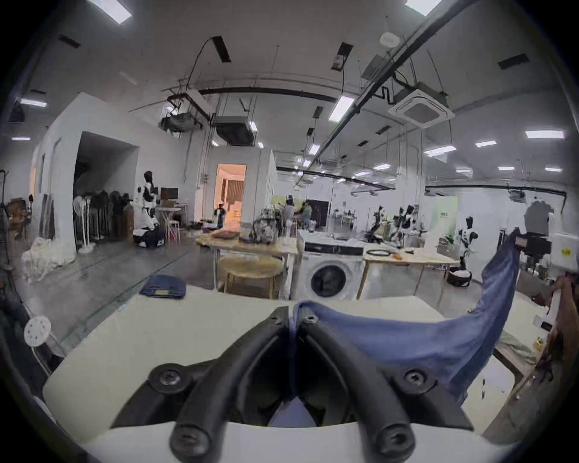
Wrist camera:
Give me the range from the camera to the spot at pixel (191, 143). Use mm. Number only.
4888
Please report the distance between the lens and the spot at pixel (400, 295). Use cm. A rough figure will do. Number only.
227
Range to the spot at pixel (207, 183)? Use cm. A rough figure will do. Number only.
587
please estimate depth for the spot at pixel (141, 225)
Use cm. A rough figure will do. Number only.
278
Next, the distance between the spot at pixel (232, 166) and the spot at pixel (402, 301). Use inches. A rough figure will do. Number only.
256
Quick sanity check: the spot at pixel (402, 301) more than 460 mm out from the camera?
yep
